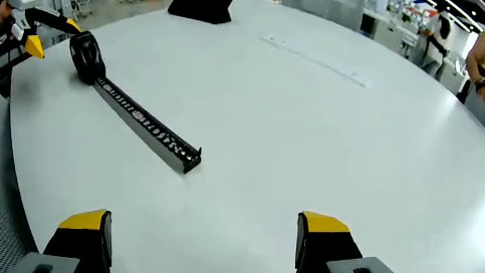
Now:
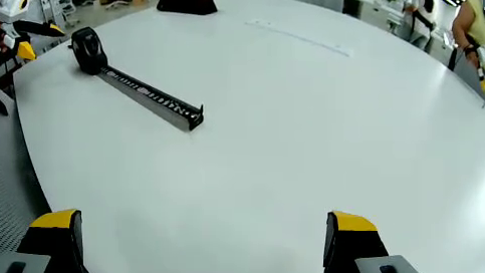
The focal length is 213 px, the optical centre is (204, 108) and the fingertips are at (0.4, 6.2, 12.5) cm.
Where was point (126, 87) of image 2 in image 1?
[120, 108]
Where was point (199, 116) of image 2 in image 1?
[196, 159]
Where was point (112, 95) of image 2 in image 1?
[107, 114]
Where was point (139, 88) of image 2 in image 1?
[134, 112]
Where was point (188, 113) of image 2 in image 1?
[184, 154]
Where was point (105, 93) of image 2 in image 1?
[100, 110]
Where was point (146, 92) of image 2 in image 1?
[140, 119]
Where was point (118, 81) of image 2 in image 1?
[114, 99]
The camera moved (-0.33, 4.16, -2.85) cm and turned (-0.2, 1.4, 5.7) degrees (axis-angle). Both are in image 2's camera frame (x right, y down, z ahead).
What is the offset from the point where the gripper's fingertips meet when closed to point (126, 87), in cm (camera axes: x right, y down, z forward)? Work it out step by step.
In image 1: (120, 108)
Lens distortion: small
Without the rotation = (120, 108) rotated by (0.2, -1.4, -5.7) degrees = (114, 116)
Shift in y = 116 − 87 = 29 px
Pixels from centre = 116 − 108 = 8 px
Depth = (focal length × move down − pixels from centre × move ahead) ÷ shift = (213 × 4.16 − 8 × (-2.85)) ÷ 29 = (886.08 − (-22.8)) ÷ 29 = 908.88 ÷ 29 = 31.3 cm
Right of the camera ≈ -12.1 cm
Down from the camera ≈ -3.2 cm
Offset = (right, down, depth) − fingertips = (-12.1, -3.2, 31.3) − (0.4, 6.2, 12.5) = (-12.5, -9.4, 18.8) cm
Between the fingers? no
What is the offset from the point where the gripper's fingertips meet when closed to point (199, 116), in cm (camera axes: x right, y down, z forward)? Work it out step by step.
In image 1: (196, 159)
Lens distortion: small
Without the rotation = (196, 159) rotated by (0.2, -1.4, -5.7) degrees = (196, 159)
Shift in y = 159 − 116 = 43 px
Pixels from centre = 159 − 108 = 51 px
Depth = (focal length × move down − pixels from centre × move ahead) ÷ shift = (213 × 4.16 − 51 × (-2.85)) ÷ 43 = (886.08 − (-145.35)) ÷ 43 = 1031.43 ÷ 43 = 24.0 cm
Right of the camera = (x − centre x) × depth ÷ focal length = (199 − 204) × 24.0 ÷ 213 = -0.6 cm
Down from the camera = (y − centre y) × depth ÷ focal length = (116 − 108) × 24.0 ÷ 213 = 0.9 cm
Offset = (right, down, depth) − fingertips = (-0.6, 0.9, 24.0) − (0.4, 6.2, 12.5) = (-1.0, -5.3, 11.5) cm
Between the fingers? no
